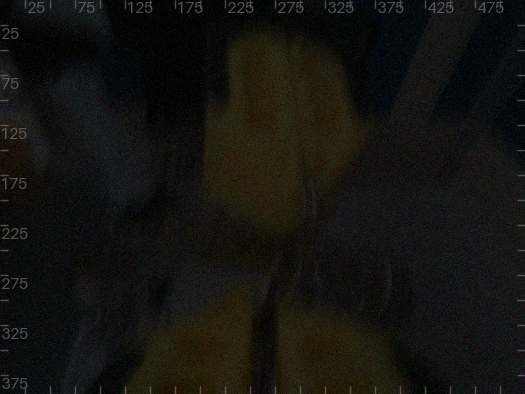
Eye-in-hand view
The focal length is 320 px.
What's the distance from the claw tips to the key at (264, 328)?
Around 0.7 centimeters
